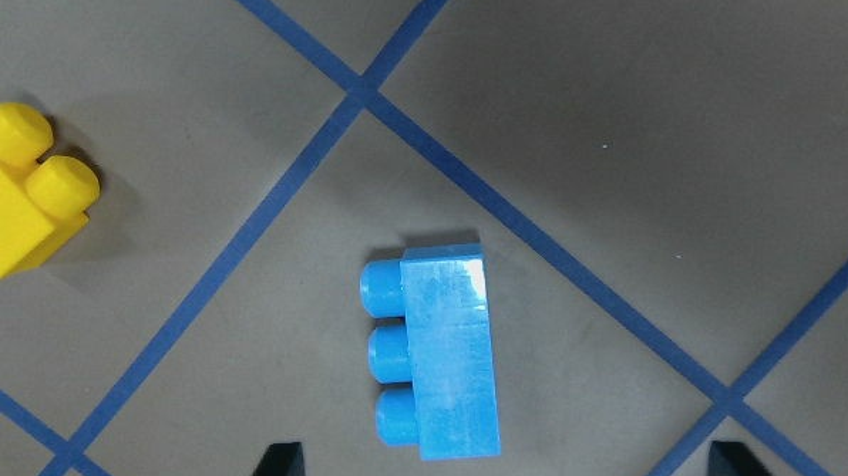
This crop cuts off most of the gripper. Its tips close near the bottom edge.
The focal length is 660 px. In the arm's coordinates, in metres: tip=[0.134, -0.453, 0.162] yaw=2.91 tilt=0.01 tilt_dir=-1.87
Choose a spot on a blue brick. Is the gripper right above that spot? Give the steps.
Blue brick: at (434, 350)
Where the gripper would land: (489, 316)
Gap right in the picture ≈ -0.025 m
Gap up in the picture ≈ -0.015 m
Picture right, in the arm's axes = (cos(yaw), sin(yaw)) = (cos(2.91), sin(2.91)) = (-0.973, 0.230)
Picture up, in the arm's axes = (-sin(yaw), cos(yaw)) = (-0.230, -0.973)
Move = gap right * picture right + gap up * picture up = -0.025 * (-0.973, 0.230) + (-0.015) * (-0.230, -0.973) = (0.028, 0.009) m
New position = tip + move = (0.134, -0.453) + (0.028, 0.009) = (0.162, -0.444) m
Length of the move = sqrt(0.028^2 + 0.009^2) = 0.029 m
Lined up (within 0.02 m)? 0.029 >= 0.02, so no
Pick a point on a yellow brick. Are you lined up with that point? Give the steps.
Yellow brick: at (36, 193)
Where the gripper would land: (489, 316)
Gap right in the picture ≈ -0.199 m
Gap up in the picture ≈ 0.061 m
Picture right, in the arm's axes = (cos(yaw), sin(yaw)) = (cos(2.91), sin(2.91)) = (-0.973, 0.230)
Picture up, in the arm's axes = (-sin(yaw), cos(yaw)) = (-0.230, -0.973)
Move = gap right * picture right + gap up * picture up = -0.199 * (-0.973, 0.230) + 0.061 * (-0.230, -0.973) = (0.180, -0.105) m
New position = tip + move = (0.134, -0.453) + (0.180, -0.105) = (0.314, -0.558) m
Length of the move = sqrt(0.180^2 + (-0.105)^2) = 0.208 m
Lined up (within 0.02 m)? 0.208 >= 0.02, so no
